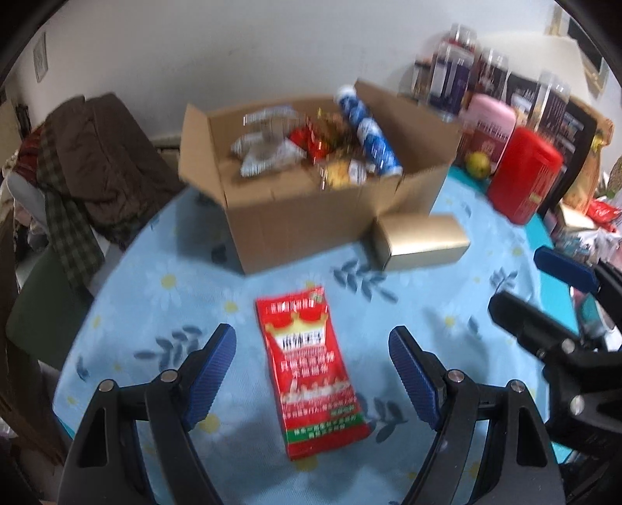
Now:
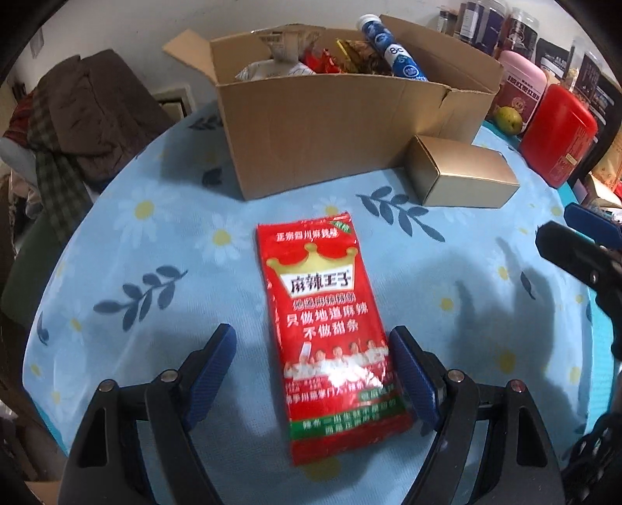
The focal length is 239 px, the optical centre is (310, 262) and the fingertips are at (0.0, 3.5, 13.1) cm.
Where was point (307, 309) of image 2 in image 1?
[294, 357]
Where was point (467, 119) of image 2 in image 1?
[424, 192]
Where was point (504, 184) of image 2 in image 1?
[454, 248]
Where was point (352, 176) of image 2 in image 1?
[327, 252]
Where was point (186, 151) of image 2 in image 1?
[194, 228]
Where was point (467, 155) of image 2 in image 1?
[421, 228]
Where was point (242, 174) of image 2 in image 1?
[243, 260]
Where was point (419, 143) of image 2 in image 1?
[379, 225]
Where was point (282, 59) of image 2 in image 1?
[269, 138]
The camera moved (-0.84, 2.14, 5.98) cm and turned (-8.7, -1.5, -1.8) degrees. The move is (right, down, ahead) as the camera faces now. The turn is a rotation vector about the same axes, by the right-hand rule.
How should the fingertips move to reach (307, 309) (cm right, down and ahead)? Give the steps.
Match in image 1: (294, 357)
Lens distortion: small
With the camera's turn undone = (294, 357) rotated by (8.7, 1.5, 1.8) degrees = (299, 317)
Shift in x = 299 - 307 = -8 px, too small to triangulate
Depth by eye: about 11.4 cm
Right of the camera = (x - centre x) * depth / focal length = (307 - 310) * 11.4 / 239 = -0.1 cm
Down from the camera = (y - centre y) * depth / focal length = (309 - 262) * 11.4 / 239 = 2.2 cm
From the fingertips = (right, down, depth) - fingertips = (-0.1, 2.2, 11.4) - (0.0, 3.5, 13.1) = (-0.1, -1.3, -1.7) cm
Would closing now pinch that exact spot? maybe
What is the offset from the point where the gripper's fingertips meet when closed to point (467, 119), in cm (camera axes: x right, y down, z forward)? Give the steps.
Match in image 1: (424, 192)
Lens distortion: too large to triangulate
Depth by eye: about 14.2 cm
Right of the camera: about 13.4 cm
Down from the camera: about -12.2 cm
From the fingertips = (right, down, depth) - fingertips = (13.4, -12.2, 14.2) - (0.0, 3.5, 13.1) = (13.4, -15.7, 1.1) cm
Would closing now pinch that exact spot? no
